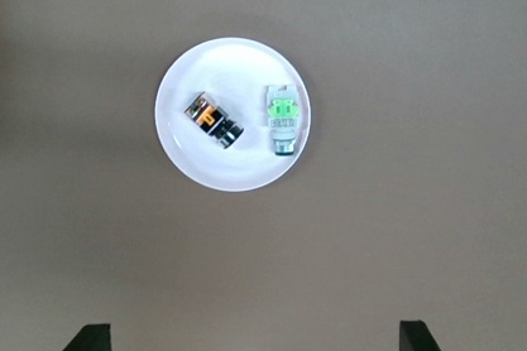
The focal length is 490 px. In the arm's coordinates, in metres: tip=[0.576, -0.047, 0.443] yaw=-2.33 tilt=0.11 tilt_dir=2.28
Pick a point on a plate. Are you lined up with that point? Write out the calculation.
Plate: pixel (235, 70)
Going straight down, the gripper lands at: (278, 124)
Offset right in the image ≈ -0.049 m
Offset up in the image ≈ 0.062 m
Image right, in the arm's axes = (cos(yaw), sin(yaw)) = (cos(-2.33), sin(-2.33)) = (-0.688, -0.725)
Image up, in the arm's axes = (-sin(yaw), cos(yaw)) = (0.725, -0.688)
Move = offset right · image right + offset up · image up = -0.049 · (-0.688, -0.725) + 0.062 · (0.725, -0.688) = (0.079, -0.007) m
Target = tip + move = (0.576, -0.047) + (0.079, -0.007) = (0.655, -0.054) m
Distance to move = √(0.079² + (-0.007)²) = 0.079 m
Lined up (within 0.02 m)? 0.079 ≥ 0.02, so no
